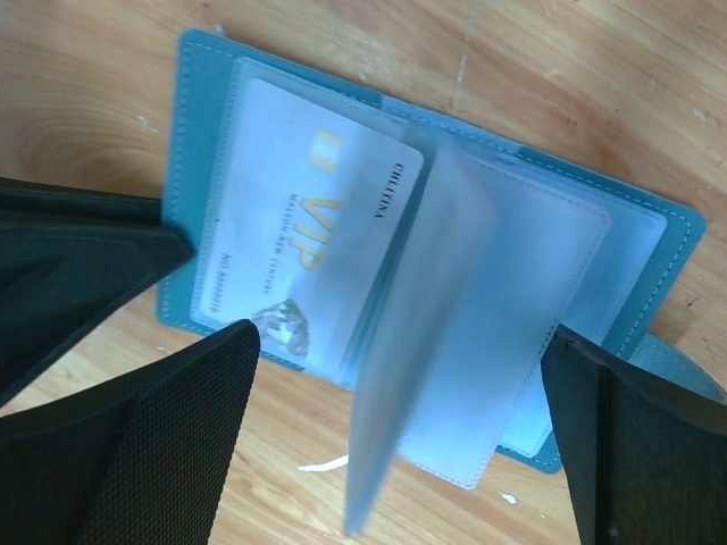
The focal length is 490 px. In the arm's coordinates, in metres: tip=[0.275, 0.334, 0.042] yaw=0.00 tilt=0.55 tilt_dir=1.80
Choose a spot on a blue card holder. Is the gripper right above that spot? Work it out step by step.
Blue card holder: pixel (651, 229)
Going straight down, the gripper lands at: (398, 334)
Offset right in the picture ≈ 0.072 m
Offset up in the picture ≈ 0.033 m
Picture right, in the arm's axes = (cos(yaw), sin(yaw)) = (cos(0.00), sin(0.00)) = (1.000, 0.000)
Picture up, in the arm's axes = (-sin(yaw), cos(yaw)) = (0.000, 1.000)
Move = offset right × picture right + offset up × picture up = 0.072 × (1.000, 0.000) + 0.033 × (0.000, 1.000) = (0.072, 0.033) m
New position = tip + move = (0.275, 0.334) + (0.072, 0.033) = (0.347, 0.367) m
Length of the move = √(0.072² + 0.033²) = 0.079 m
Lined up (within 0.02 m)? 0.079 ≥ 0.02, so no
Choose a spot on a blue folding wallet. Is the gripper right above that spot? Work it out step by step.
Blue folding wallet: pixel (531, 246)
Going straight down, the gripper lands at: (398, 334)
Offset right in the picture ≈ 0.037 m
Offset up in the picture ≈ 0.031 m
Picture right, in the arm's axes = (cos(yaw), sin(yaw)) = (cos(0.00), sin(0.00)) = (1.000, 0.000)
Picture up, in the arm's axes = (-sin(yaw), cos(yaw)) = (0.000, 1.000)
Move = offset right × picture right + offset up × picture up = 0.037 × (1.000, 0.000) + 0.031 × (0.000, 1.000) = (0.037, 0.031) m
New position = tip + move = (0.275, 0.334) + (0.037, 0.031) = (0.312, 0.365) m
Length of the move = √(0.037² + 0.031²) = 0.048 m
Lined up (within 0.02 m)? 0.048 ≥ 0.02, so no
